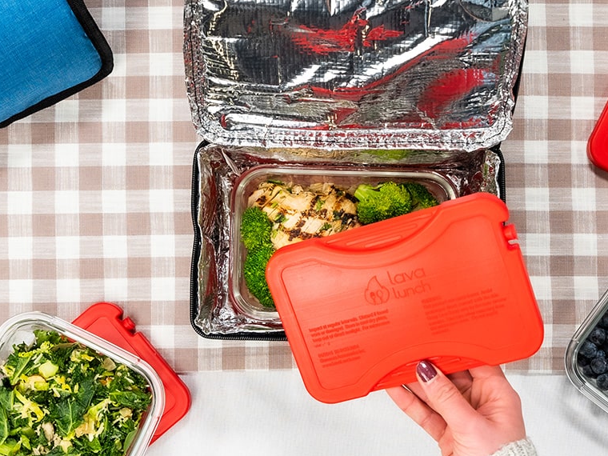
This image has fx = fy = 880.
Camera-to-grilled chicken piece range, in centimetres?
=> 73.9 centimetres
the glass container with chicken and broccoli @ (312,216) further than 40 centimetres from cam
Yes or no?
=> Yes
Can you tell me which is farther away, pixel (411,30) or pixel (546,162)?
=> Pixel (546,162)
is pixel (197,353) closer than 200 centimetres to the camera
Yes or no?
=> Yes
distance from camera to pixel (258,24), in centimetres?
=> 64.8 centimetres
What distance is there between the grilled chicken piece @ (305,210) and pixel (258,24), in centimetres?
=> 16.3 centimetres
